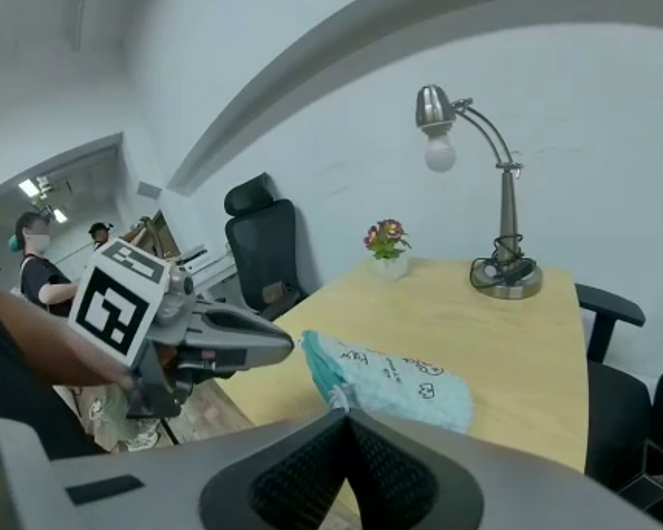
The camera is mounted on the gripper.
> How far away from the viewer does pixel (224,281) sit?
63 in
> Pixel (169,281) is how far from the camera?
8 in
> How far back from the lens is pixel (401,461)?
2 in
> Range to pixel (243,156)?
48 in
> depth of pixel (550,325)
11 in
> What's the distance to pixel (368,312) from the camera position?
19 in
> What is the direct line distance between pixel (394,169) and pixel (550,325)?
26 in
